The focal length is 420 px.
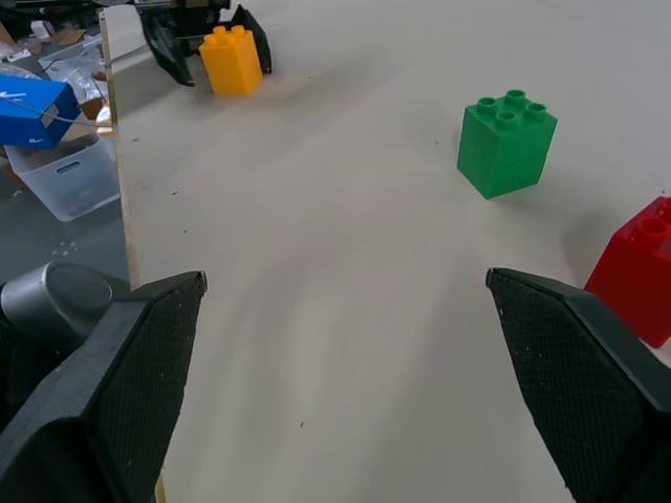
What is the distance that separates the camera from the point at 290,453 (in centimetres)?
14.0

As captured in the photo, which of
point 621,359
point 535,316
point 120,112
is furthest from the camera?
point 120,112

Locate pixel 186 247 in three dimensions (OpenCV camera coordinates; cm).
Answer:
(-7.4, -0.1, 21.5)

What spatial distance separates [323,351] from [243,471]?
5.1 cm

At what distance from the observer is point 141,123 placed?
319 millimetres

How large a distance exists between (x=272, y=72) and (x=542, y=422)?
13.18 inches

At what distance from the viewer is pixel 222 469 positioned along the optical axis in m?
0.138

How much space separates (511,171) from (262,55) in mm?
222

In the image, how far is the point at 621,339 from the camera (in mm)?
65

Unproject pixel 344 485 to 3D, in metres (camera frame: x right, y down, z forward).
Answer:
(0.005, 0.075, 0.131)

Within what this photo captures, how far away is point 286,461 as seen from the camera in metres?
0.138

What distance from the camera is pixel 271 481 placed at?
5.29 inches

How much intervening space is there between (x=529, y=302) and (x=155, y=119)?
0.315m

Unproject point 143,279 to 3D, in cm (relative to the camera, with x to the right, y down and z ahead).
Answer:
(-9.1, 1.4, 20.2)

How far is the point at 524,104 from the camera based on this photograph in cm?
20.0

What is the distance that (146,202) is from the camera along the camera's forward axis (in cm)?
24.5

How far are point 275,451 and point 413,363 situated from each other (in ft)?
0.194

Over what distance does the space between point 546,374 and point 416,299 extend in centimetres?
9.9

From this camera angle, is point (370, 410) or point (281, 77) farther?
point (281, 77)

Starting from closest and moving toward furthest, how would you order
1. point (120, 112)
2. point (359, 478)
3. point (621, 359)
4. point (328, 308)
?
point (621, 359)
point (359, 478)
point (328, 308)
point (120, 112)

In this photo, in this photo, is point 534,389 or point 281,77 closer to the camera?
point 534,389

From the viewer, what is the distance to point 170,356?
7.9cm

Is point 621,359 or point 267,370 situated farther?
point 267,370
